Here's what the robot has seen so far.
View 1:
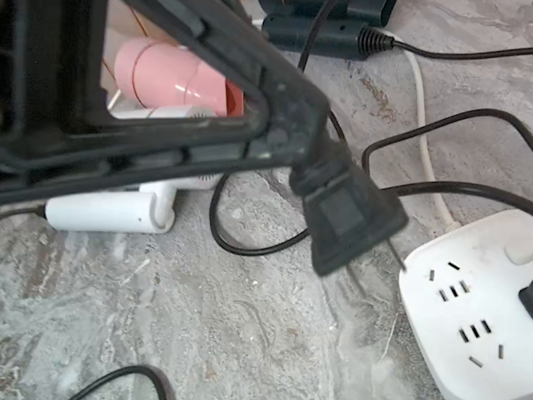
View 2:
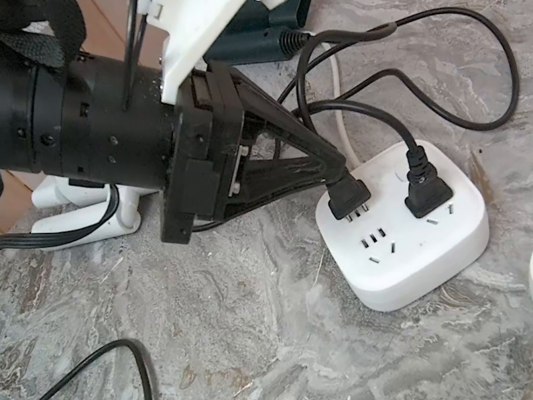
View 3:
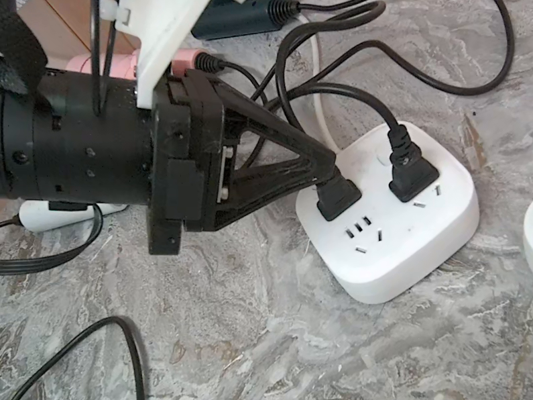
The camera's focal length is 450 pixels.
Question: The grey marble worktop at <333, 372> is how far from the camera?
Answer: The camera is 25 cm from the grey marble worktop at <333, 372>.

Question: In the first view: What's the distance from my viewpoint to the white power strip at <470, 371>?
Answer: That's 21 cm.

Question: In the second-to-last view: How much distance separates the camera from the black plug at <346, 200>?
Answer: Estimated at 29 cm.

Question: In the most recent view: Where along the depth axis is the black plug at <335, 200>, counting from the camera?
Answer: It's 28 cm away.

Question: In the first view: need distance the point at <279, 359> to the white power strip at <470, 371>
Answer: Estimated: 12 cm.

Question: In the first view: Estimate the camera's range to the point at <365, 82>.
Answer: Maybe 43 cm.

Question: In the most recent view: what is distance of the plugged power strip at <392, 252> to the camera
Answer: It's about 25 cm away.

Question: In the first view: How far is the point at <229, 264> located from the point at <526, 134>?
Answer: ~25 cm

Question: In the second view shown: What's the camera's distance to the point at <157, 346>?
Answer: 36 cm.

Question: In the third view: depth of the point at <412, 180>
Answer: About 26 cm.

